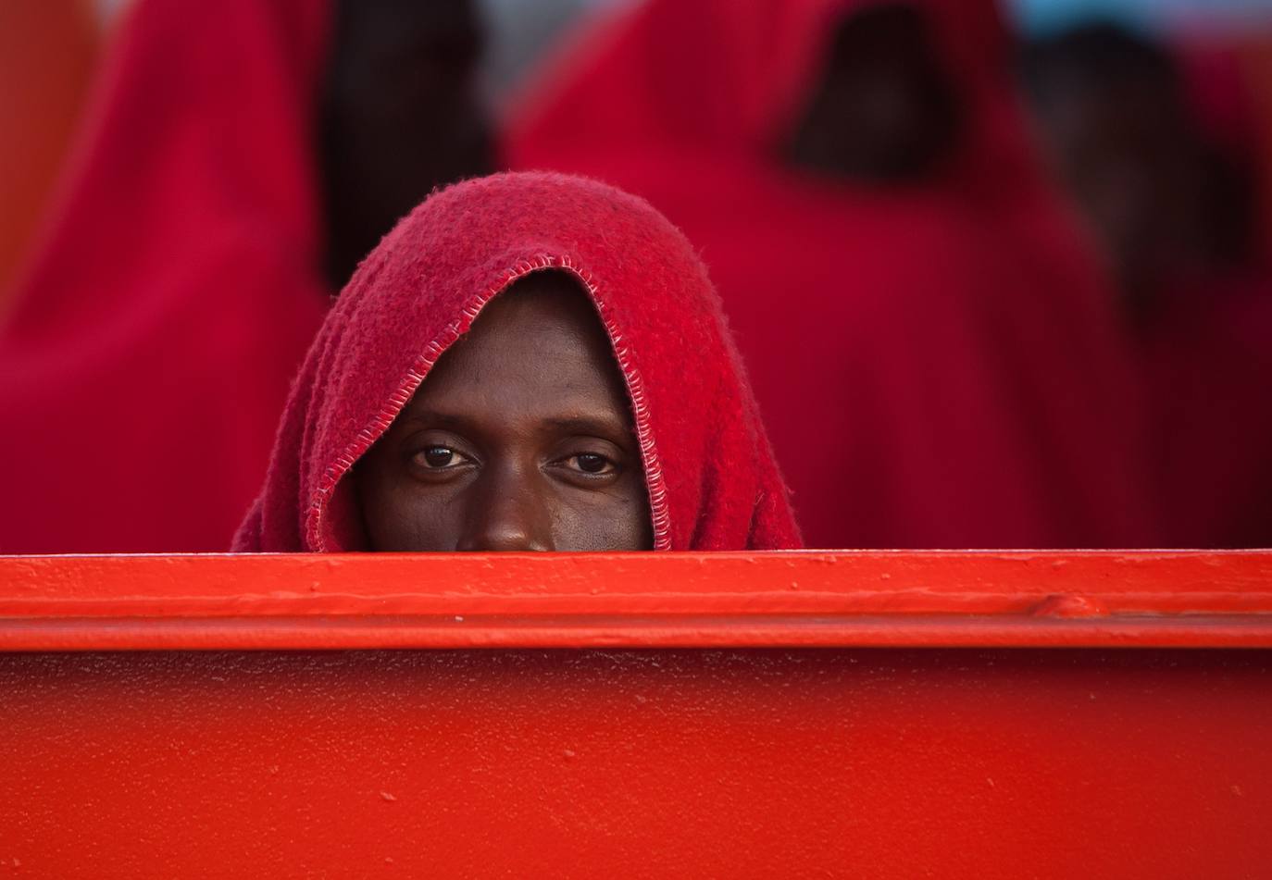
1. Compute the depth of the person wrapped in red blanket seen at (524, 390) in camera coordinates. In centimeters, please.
111.9
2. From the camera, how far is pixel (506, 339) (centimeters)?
112.7
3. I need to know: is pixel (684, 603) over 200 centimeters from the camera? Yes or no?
no
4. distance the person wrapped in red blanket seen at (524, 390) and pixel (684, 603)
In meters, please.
0.265
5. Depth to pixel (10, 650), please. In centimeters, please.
87.5
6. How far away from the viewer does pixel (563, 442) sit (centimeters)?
112.2
